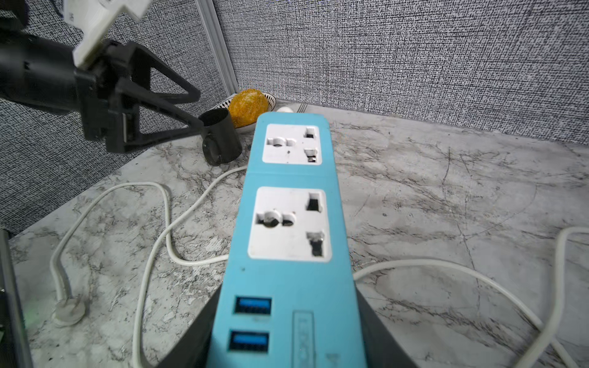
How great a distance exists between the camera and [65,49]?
189 mm

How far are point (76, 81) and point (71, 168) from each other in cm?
56.8

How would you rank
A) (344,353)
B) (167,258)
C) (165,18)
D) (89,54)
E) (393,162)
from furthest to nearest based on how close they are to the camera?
(165,18)
(393,162)
(167,258)
(89,54)
(344,353)

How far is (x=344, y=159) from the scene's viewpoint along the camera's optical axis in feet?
1.493

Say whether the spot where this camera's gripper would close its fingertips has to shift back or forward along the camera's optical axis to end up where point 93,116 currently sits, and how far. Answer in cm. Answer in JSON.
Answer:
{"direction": "forward", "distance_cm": 9.9}

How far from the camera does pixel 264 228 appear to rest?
0.290ft

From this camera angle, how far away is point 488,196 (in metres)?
0.330

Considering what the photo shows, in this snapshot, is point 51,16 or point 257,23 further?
point 257,23

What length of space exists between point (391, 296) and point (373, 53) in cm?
47.9

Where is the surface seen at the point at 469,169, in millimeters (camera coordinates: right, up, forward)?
(330, 16, 373)

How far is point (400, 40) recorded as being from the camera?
43.9 centimetres

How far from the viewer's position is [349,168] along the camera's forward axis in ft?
1.423

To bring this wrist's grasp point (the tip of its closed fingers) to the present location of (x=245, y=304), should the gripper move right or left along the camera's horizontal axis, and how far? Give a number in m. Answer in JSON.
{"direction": "left", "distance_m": 0.020}

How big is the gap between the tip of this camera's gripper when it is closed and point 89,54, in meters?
0.251

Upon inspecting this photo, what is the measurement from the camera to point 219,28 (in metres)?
0.752

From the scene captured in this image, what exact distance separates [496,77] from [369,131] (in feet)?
0.764

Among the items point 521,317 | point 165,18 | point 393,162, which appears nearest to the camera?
point 521,317

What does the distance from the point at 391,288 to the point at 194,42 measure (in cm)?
87.5

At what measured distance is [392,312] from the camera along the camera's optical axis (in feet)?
0.806

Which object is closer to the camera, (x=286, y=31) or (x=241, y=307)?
(x=241, y=307)

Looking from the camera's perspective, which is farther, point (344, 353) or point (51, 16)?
point (51, 16)

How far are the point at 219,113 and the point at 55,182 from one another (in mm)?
483

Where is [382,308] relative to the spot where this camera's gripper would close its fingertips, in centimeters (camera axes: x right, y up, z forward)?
(11.0, -9.7, 15.6)

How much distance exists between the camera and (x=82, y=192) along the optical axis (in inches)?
21.60

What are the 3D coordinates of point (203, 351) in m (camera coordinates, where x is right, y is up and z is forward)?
(-0.026, -0.050, 0.064)

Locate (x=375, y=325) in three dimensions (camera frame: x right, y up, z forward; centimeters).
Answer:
(3.1, -4.8, 7.1)

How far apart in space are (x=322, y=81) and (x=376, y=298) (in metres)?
0.542
